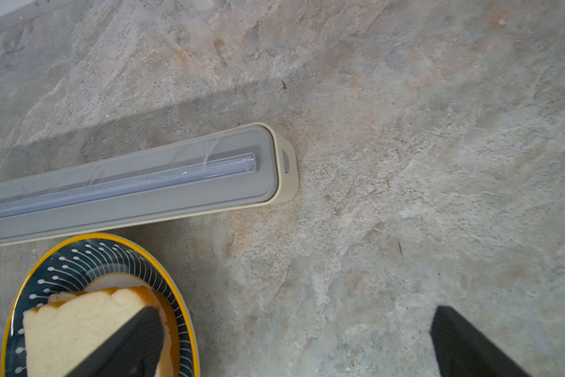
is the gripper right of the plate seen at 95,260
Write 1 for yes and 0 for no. 1
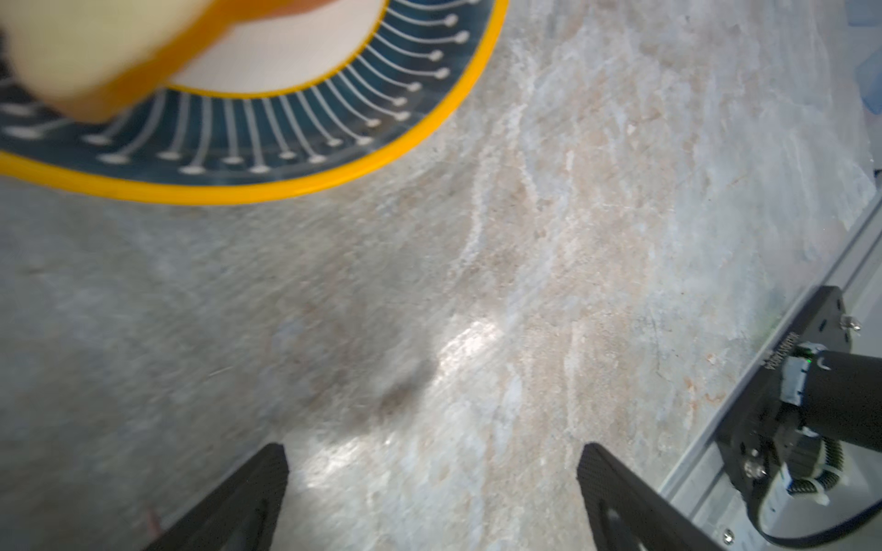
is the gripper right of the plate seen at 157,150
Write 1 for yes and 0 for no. 1
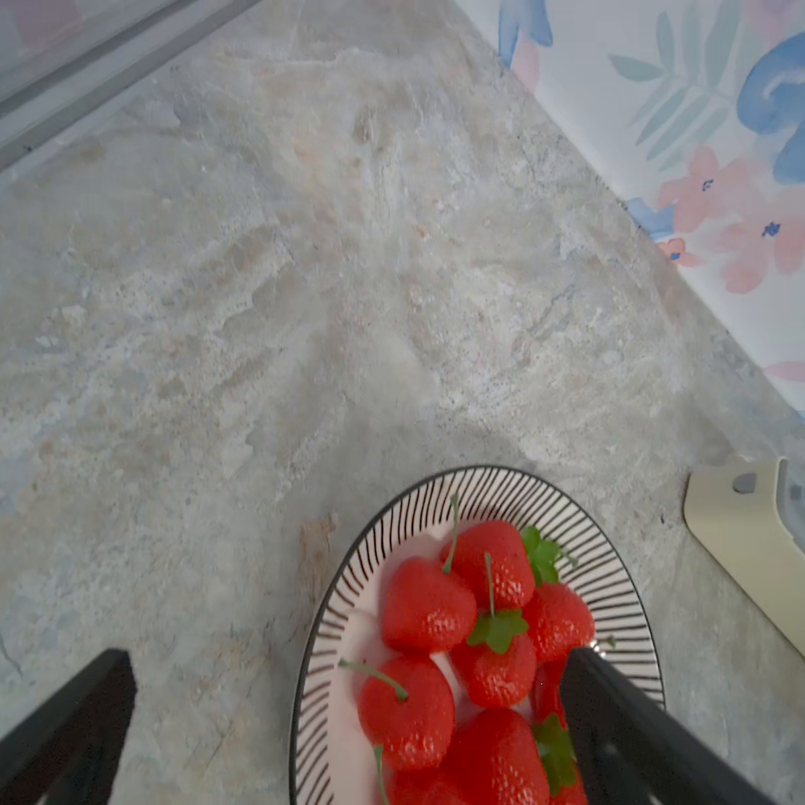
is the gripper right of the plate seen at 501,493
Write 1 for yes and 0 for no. 0
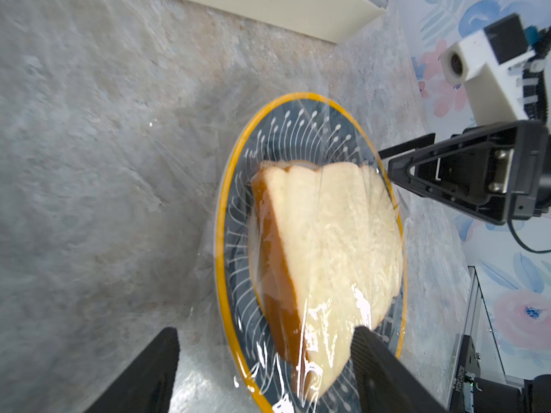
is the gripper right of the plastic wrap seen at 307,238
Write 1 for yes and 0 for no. 0
